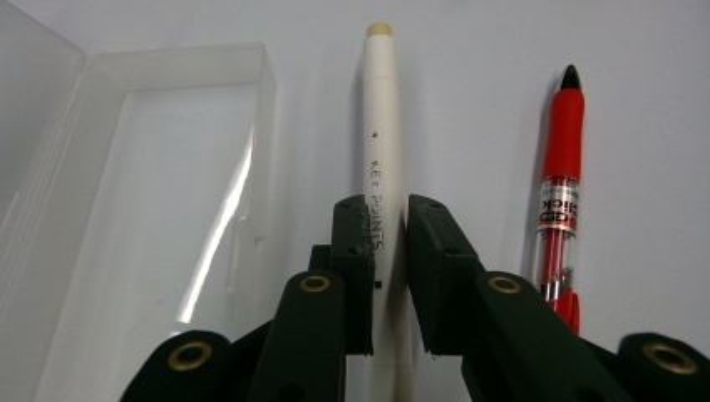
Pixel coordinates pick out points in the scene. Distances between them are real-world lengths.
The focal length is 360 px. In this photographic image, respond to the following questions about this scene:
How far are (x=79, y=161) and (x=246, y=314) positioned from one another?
9.5 centimetres

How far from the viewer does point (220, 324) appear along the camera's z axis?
11.9 centimetres

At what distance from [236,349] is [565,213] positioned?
0.341ft

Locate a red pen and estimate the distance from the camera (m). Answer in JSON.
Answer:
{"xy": [560, 193], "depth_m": 0.117}

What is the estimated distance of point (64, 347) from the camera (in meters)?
0.119

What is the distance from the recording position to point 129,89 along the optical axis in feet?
0.525

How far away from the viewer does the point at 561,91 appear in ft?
0.444

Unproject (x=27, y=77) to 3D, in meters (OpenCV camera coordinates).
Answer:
(-0.116, -0.044, 0.128)

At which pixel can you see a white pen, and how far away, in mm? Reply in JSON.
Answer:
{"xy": [379, 101], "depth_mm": 111}

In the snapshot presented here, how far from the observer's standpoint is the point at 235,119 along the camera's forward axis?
152 millimetres

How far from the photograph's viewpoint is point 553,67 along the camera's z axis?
15.2 cm

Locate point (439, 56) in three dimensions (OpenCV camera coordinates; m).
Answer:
(0.037, -0.064, 0.159)

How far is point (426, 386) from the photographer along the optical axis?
0.104 m

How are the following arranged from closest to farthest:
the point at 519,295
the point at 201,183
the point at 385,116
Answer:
the point at 519,295
the point at 385,116
the point at 201,183

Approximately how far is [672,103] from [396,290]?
13.9 cm

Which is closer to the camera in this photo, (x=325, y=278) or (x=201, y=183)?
(x=325, y=278)

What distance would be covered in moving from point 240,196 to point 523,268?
10.3 cm

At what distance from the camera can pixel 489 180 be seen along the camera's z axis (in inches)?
5.23

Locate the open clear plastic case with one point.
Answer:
(168, 168)

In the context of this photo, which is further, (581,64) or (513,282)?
(581,64)
